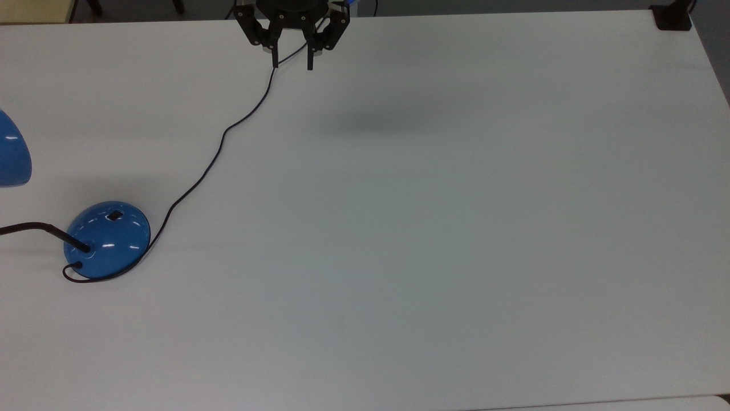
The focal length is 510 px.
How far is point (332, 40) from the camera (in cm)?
63.8
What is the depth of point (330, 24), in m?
0.633
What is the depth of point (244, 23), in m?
0.605
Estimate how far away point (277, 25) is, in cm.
60.4
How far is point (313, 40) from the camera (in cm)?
63.7
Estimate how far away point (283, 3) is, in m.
0.550
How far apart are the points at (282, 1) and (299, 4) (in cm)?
1.9
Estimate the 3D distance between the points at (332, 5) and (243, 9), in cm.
10.4
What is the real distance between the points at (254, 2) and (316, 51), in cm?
9.9
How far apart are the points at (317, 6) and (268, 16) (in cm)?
6.0
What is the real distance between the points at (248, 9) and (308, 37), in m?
0.076
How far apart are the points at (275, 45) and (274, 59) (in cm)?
2.7
